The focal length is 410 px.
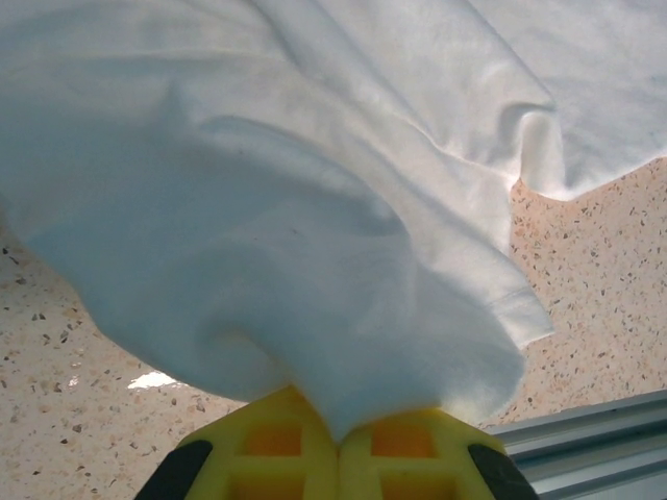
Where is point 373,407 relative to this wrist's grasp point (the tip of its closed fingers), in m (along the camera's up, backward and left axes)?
(0.006, 0.021, -0.006)

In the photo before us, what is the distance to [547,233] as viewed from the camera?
0.205 metres

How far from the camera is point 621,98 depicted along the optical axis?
206mm

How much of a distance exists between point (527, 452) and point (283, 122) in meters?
0.214

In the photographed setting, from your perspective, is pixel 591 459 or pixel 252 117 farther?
pixel 591 459

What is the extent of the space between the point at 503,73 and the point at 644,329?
175mm

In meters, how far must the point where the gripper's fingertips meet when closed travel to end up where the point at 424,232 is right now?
0.092

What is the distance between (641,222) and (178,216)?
9.51 inches

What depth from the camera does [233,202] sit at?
0.134 meters

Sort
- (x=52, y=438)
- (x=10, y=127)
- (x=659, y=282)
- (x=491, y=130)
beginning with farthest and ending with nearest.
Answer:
1. (x=659, y=282)
2. (x=491, y=130)
3. (x=52, y=438)
4. (x=10, y=127)

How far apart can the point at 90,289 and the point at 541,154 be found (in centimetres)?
19.6

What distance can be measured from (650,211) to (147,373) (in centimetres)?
26.9

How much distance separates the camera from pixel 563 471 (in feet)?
0.760

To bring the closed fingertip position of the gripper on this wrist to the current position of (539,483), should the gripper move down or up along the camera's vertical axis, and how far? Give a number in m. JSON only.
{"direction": "down", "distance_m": 0.098}

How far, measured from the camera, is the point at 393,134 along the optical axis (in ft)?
0.549

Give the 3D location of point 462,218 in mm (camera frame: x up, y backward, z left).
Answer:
(14, -180, -57)

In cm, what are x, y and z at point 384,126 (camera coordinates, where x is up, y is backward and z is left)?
(5.0, -16.6, -2.1)

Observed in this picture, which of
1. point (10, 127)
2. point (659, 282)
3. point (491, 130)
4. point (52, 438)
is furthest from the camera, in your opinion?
point (659, 282)

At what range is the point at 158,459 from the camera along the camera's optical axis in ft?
0.526

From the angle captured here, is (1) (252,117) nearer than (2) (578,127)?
Yes

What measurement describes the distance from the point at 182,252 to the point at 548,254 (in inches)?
6.97

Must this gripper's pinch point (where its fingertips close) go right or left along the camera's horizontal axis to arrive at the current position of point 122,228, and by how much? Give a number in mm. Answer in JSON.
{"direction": "left", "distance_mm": 71}

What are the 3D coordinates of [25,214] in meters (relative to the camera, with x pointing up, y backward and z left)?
(0.012, -0.130, 0.100)

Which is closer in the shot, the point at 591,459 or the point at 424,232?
the point at 424,232

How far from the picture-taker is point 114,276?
13.1 cm

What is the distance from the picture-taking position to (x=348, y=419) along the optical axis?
6.9cm

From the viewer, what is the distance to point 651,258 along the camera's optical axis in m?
0.231
